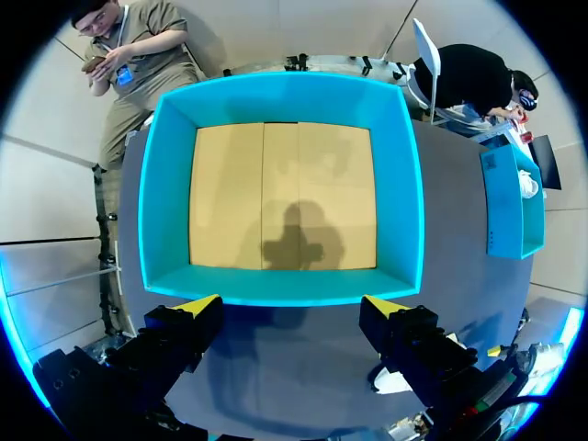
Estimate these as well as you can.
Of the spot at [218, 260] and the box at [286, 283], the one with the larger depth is the spot at [218, 260].
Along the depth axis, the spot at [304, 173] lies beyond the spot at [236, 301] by 13.5 centimetres.
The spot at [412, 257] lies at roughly 22.0 centimetres from the camera.
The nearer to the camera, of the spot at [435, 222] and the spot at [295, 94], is the spot at [295, 94].
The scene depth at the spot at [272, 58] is 105.7 centimetres.
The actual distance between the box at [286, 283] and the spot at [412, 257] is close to 17.8 centimetres.
